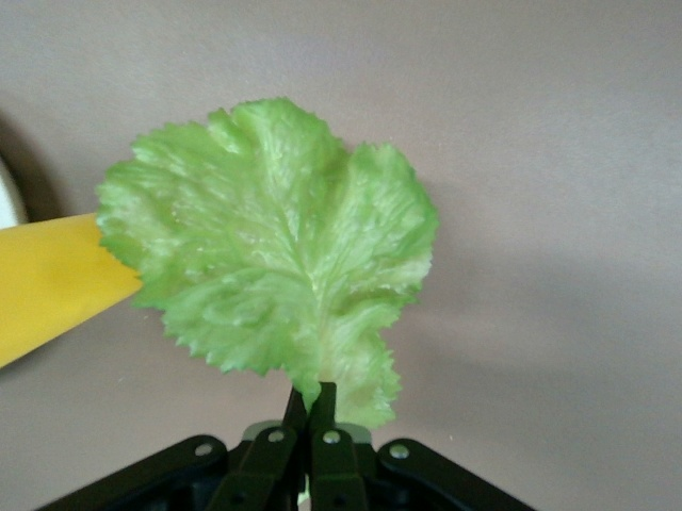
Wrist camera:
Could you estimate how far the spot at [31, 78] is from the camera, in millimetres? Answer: Approximately 226mm.
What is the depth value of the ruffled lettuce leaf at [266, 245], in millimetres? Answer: Its depth is about 143mm.
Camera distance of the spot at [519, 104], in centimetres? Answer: The camera is 22.0cm from the spot at [519, 104].
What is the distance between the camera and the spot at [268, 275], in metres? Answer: The spot at [268, 275] sits about 0.143m away.
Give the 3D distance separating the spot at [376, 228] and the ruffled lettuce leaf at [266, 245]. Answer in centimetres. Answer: I get 3.9cm.
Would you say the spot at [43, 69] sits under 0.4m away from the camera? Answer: yes
